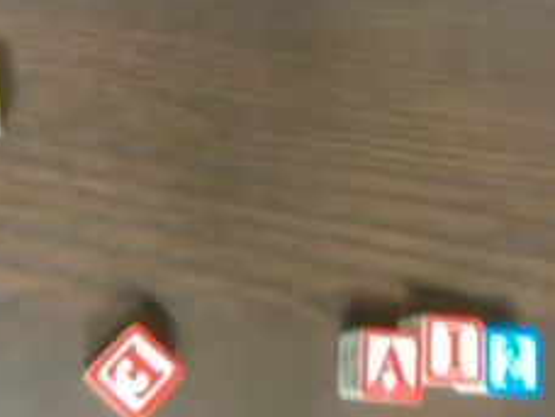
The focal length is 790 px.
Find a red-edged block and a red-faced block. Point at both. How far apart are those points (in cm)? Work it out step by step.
Red-edged block: at (132, 376), depth ~ 32.6 cm
Red-faced block: at (453, 342), depth ~ 36.2 cm
Offset in the image plane ~ 14.3 cm
Depth offset = 36.2 - 32.6 = 3.6 cm
Straight-line distance = sqrt(offset in the image plane**2 + depth offset**2) = sqrt(14.3**2 + 3.6**2) = 14.7 cm
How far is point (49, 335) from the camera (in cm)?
35.0
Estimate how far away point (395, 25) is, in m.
0.419
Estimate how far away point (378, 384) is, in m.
0.351
